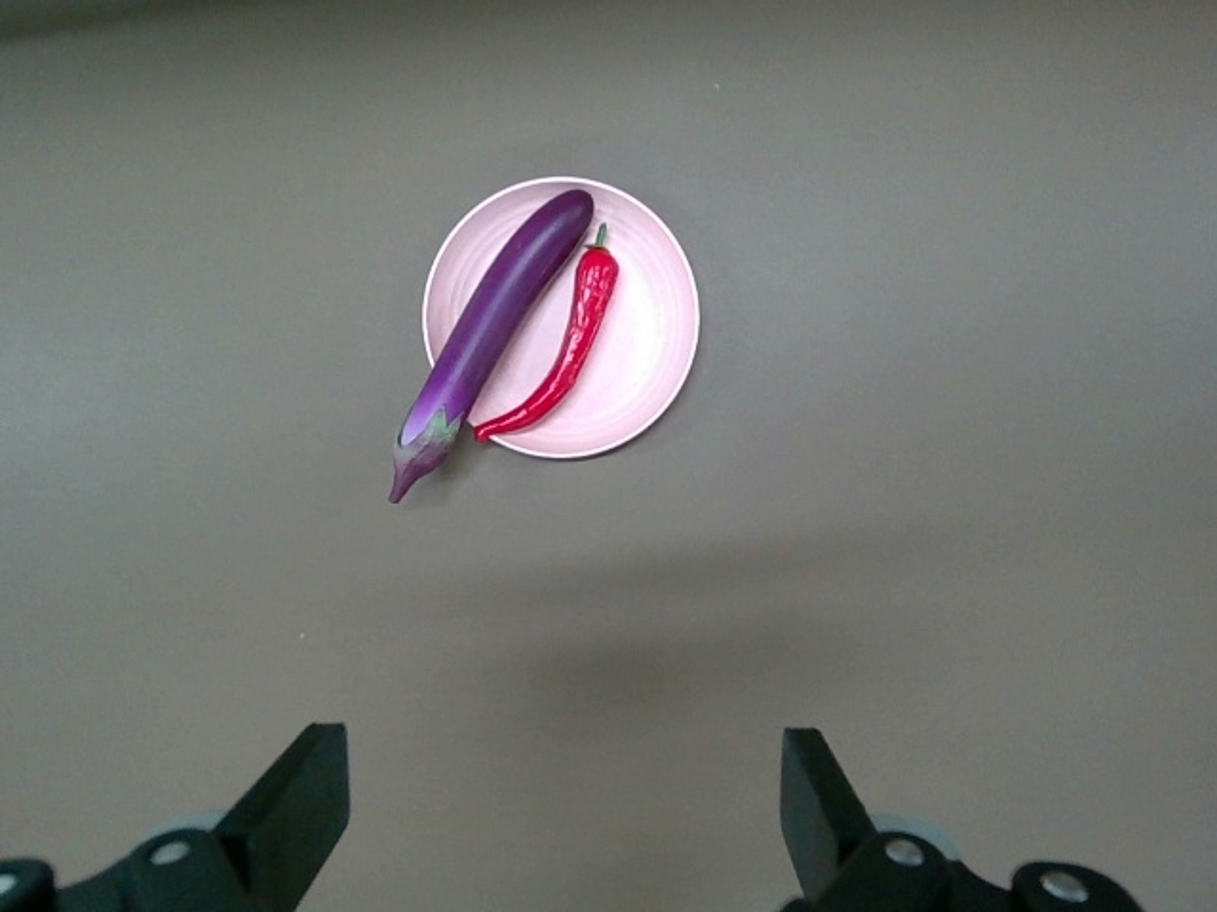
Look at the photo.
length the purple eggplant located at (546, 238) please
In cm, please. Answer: 23.4 cm
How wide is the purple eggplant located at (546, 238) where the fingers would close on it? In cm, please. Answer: 3.7 cm
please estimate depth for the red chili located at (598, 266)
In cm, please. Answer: 51.4 cm
